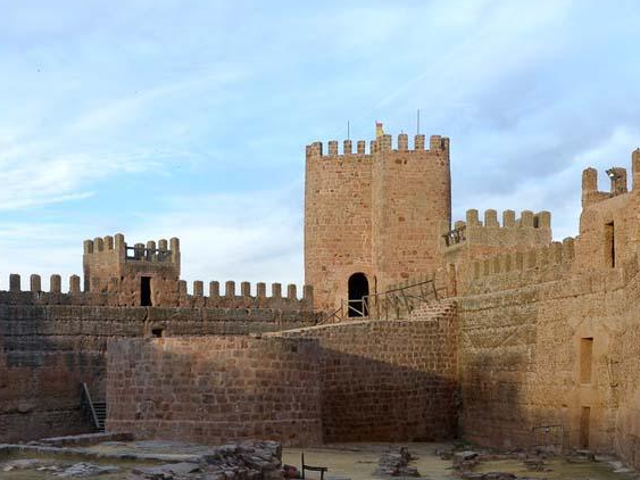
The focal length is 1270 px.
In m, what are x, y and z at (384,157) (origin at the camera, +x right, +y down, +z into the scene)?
(2.05, -2.65, 40.86)

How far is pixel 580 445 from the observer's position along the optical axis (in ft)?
76.2

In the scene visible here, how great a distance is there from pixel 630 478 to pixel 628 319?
3.14m

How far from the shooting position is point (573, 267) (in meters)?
23.9

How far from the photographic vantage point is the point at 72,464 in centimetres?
1572

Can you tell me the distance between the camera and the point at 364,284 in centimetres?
4148

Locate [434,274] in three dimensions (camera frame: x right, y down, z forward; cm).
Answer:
(319, 96, 3593)

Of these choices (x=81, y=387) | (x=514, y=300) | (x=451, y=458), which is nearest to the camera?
(x=451, y=458)

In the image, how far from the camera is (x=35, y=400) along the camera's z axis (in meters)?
31.6

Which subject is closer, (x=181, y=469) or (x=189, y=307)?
(x=181, y=469)

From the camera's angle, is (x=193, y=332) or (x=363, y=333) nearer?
(x=363, y=333)

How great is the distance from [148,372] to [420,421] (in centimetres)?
786

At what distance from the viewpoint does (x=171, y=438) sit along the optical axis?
73.5 ft

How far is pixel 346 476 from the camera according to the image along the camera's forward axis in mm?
19137

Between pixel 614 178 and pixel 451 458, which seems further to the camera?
pixel 614 178

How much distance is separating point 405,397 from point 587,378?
20.2ft

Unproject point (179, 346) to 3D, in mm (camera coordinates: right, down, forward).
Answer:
(-2559, 1918, 22900)

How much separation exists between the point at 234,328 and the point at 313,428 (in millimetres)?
12493

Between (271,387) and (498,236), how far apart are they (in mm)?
16056

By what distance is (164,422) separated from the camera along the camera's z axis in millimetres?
22593

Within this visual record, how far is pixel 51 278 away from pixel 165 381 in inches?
453

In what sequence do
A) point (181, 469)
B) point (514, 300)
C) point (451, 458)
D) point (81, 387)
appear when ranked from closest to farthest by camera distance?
point (181, 469) → point (451, 458) → point (514, 300) → point (81, 387)

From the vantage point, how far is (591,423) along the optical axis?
22.8 m
